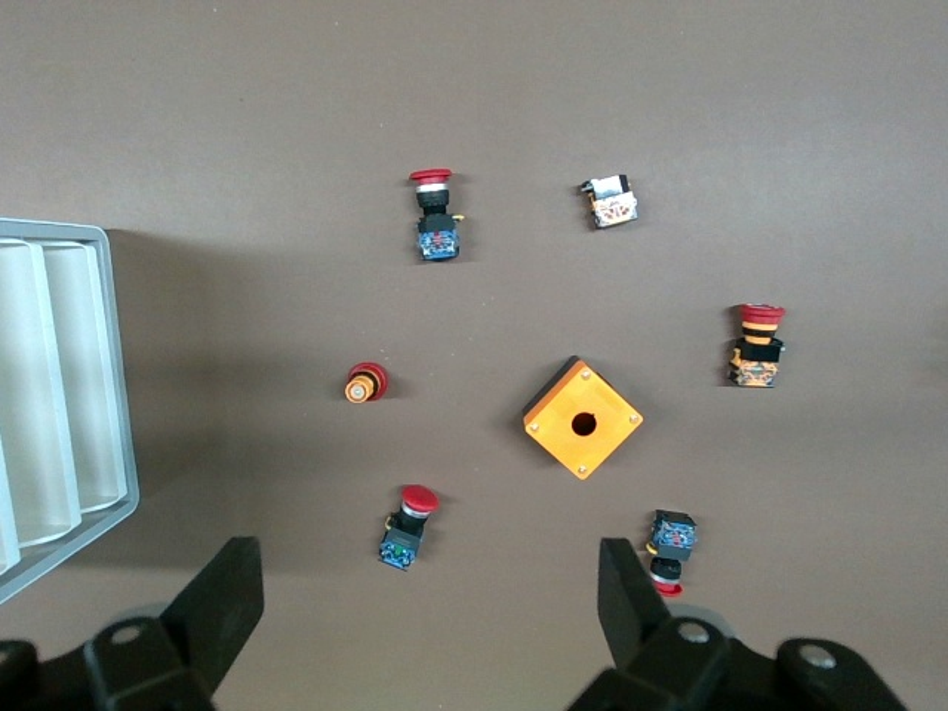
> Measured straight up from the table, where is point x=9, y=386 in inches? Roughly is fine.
4 inches
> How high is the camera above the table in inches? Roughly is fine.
21 inches
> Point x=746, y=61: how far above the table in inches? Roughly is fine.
0 inches
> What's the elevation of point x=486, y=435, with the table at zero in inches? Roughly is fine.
0 inches
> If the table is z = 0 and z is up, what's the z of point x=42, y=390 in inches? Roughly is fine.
4 inches
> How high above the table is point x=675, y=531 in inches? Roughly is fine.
1 inch
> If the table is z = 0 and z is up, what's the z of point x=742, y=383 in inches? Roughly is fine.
1 inch
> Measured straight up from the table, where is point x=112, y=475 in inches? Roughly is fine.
1 inch
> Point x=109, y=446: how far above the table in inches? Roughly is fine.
1 inch
